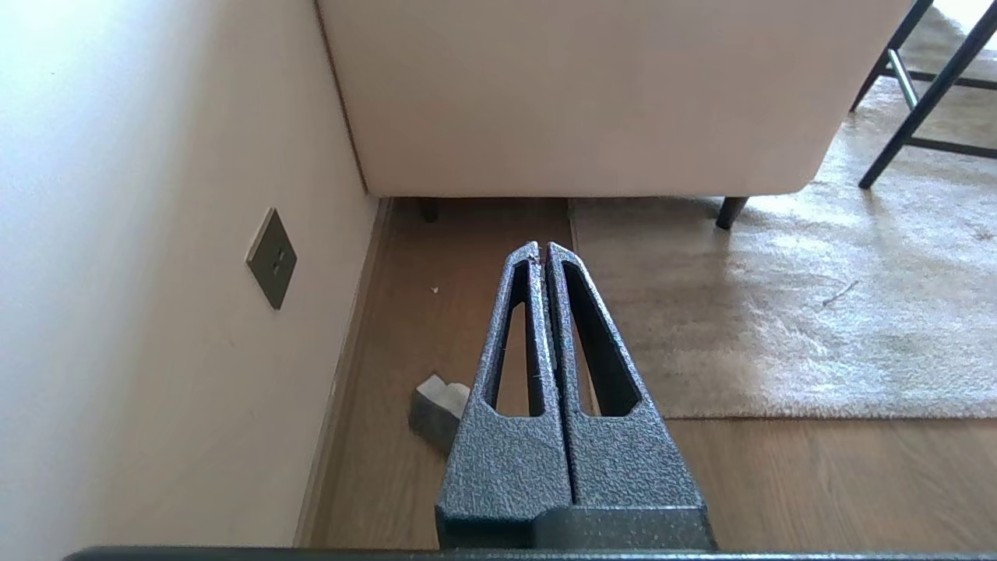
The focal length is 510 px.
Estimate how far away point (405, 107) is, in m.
0.817
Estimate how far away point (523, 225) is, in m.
1.114
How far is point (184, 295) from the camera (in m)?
0.407
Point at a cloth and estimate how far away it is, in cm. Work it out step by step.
Pixel: (438, 403)
Endpoints: (424, 440), (445, 382)
Size in pixels = sqrt((445 - 424)^2 + (440 - 382)^2) = 62 px
Physical size ≈ 10.3 cm
Depth = focal length * physical size / size in pixels = 510 * 10.3 / 62 = 84.7 cm
